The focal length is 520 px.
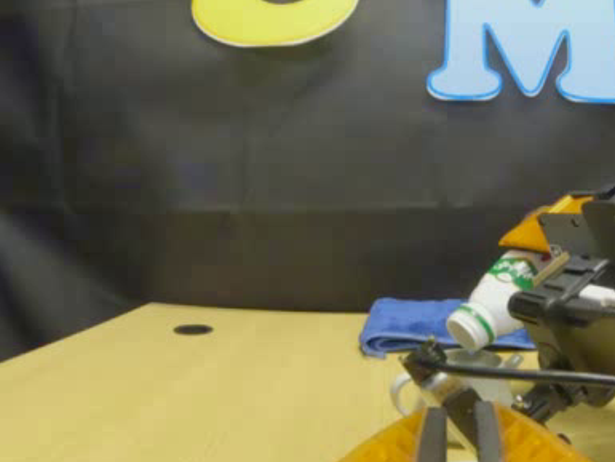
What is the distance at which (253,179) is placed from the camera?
830mm

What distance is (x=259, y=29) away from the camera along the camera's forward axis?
815mm

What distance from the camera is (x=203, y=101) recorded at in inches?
32.84

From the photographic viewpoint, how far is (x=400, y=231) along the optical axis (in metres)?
0.789

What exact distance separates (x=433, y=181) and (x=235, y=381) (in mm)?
456

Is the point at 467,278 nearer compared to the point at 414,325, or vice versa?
the point at 414,325

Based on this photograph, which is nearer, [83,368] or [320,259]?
[83,368]

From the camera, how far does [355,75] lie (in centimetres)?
79.2

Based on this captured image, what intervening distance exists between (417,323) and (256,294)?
329 mm

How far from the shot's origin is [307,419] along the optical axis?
428 millimetres

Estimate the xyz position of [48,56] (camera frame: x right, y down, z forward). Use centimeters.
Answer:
(-52.7, -35.2, 84.9)

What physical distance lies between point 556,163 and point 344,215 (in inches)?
13.90

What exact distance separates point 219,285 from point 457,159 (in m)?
0.468

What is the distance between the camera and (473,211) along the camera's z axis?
761 millimetres

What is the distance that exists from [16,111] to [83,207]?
0.259 metres

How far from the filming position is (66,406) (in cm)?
43.6

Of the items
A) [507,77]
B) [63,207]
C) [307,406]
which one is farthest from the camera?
[63,207]

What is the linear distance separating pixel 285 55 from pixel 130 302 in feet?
1.886

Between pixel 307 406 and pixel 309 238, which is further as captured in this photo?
pixel 309 238

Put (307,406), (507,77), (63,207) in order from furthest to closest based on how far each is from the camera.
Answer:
(63,207) > (507,77) > (307,406)

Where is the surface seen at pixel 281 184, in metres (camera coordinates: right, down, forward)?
(-0.043, -0.083, 0.821)

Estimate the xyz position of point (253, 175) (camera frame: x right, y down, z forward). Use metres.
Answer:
(-0.091, -0.101, 0.829)

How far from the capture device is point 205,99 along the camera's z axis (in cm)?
83.4
